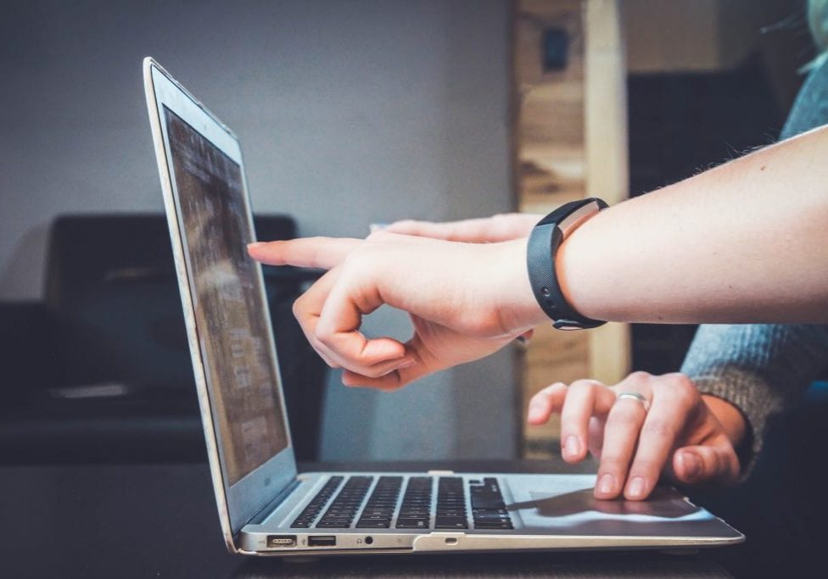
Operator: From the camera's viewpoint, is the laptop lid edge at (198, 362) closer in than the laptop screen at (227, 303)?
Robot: yes
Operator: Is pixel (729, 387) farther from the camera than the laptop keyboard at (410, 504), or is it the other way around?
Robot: pixel (729, 387)
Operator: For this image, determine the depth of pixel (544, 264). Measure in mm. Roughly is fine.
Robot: 416 millimetres
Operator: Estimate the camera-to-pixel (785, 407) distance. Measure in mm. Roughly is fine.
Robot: 572 millimetres
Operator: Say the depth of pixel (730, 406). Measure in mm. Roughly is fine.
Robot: 545 millimetres
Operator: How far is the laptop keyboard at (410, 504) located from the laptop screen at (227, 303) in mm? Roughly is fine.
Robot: 124 millimetres
